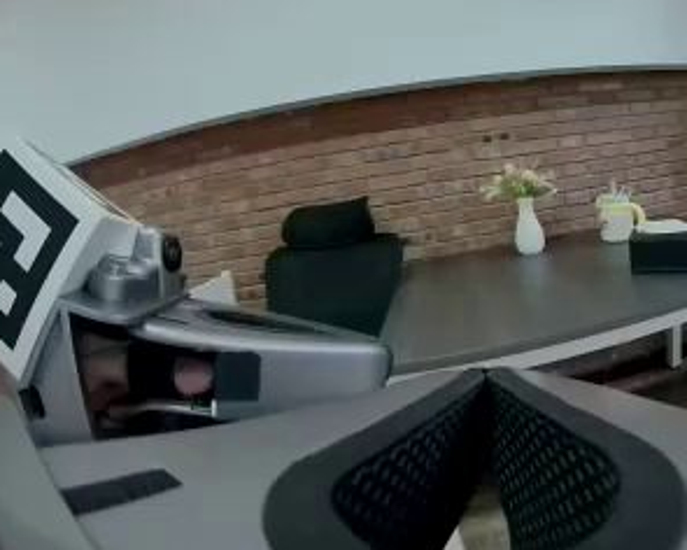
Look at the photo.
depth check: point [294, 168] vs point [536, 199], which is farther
point [294, 168]
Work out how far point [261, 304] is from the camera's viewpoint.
1.56 m
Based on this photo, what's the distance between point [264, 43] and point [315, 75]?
0.25 m
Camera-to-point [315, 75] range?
1.16 m
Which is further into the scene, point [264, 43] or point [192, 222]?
point [192, 222]
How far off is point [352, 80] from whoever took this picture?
1.14 m
